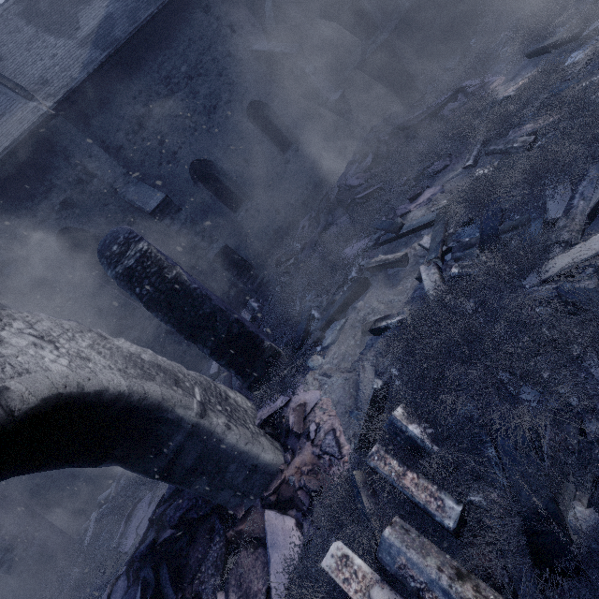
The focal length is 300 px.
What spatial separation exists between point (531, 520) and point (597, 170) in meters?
3.48

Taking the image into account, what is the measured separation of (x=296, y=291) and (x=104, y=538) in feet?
23.0

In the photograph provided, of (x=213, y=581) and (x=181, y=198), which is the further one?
(x=181, y=198)

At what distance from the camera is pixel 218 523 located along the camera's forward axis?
3727 mm

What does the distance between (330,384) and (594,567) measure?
3.07 m

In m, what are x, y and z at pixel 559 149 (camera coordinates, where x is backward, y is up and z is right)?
(-3.52, 1.76, 3.05)

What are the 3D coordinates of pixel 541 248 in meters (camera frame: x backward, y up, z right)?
(-2.95, 0.50, 2.38)

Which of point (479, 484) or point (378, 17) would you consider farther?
point (378, 17)

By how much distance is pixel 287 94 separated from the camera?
414 inches

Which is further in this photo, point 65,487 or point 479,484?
point 65,487

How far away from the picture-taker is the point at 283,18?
33.7 ft

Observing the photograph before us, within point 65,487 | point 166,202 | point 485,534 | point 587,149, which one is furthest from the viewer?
point 65,487

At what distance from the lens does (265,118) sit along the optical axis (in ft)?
34.4

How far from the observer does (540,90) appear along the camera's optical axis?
4.76m

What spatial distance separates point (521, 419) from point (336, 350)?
2.86 m

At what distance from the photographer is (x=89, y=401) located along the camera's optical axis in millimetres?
2600

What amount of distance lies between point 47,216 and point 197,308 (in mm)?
5851

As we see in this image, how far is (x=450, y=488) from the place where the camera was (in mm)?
2254

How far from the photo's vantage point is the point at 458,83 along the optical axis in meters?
8.05

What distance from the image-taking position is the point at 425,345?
3.17m

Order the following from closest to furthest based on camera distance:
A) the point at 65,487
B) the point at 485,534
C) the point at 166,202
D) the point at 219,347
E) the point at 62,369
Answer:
the point at 485,534 < the point at 62,369 < the point at 219,347 < the point at 166,202 < the point at 65,487

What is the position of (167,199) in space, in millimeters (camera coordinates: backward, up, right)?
(-7777, 2588, -3439)

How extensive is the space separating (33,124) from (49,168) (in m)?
0.98
